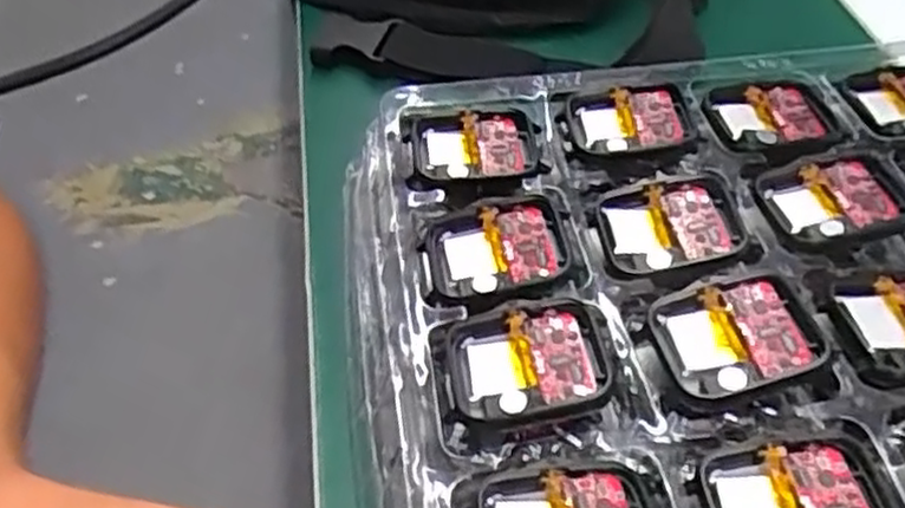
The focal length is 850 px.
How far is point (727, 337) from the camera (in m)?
0.23
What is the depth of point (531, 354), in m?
0.23
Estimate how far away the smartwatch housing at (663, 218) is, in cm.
27.1
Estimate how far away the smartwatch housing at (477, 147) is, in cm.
30.0
